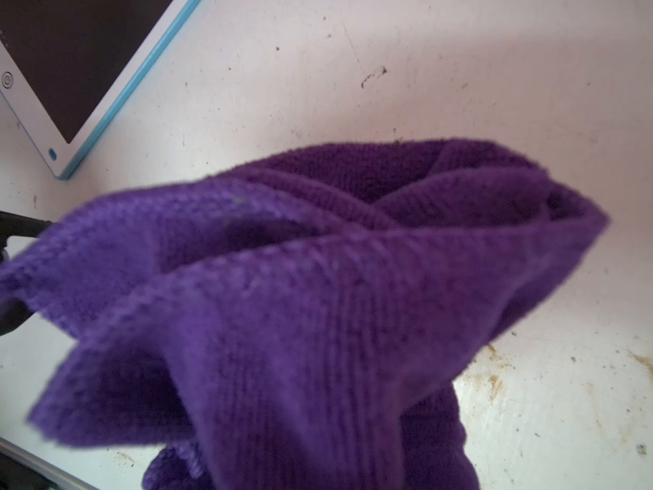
Prompt: How far is the spot at (620, 112) from where the picture was taken? Roughly is fine. Answer in a sentence.
Response: The camera's distance to the spot at (620, 112) comes out to 14 cm.

Prompt: How far is the spot at (319, 32) from where the picture was taken? Roughly is fine. Answer in a sentence.
Response: The camera's distance to the spot at (319, 32) comes out to 18 cm.

Prompt: How far is the spot at (640, 97) from where the picture was taken? Roughly is fine. Answer in a sentence.
Response: The camera's distance to the spot at (640, 97) comes out to 14 cm.

